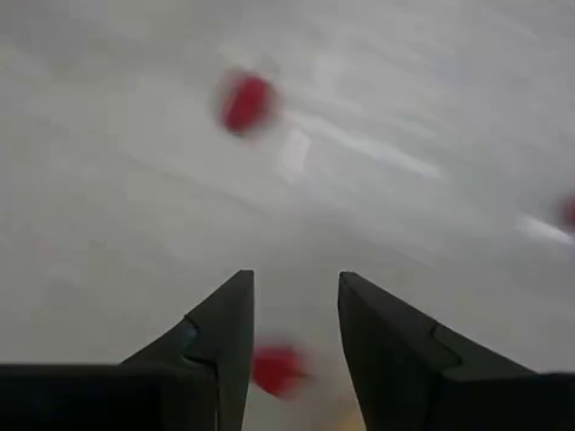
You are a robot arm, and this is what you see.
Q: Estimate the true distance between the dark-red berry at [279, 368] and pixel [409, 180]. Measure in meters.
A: roughly 0.147 m
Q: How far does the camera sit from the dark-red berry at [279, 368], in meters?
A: roughly 0.254 m
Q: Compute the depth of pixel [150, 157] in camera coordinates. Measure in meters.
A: roughly 0.270 m
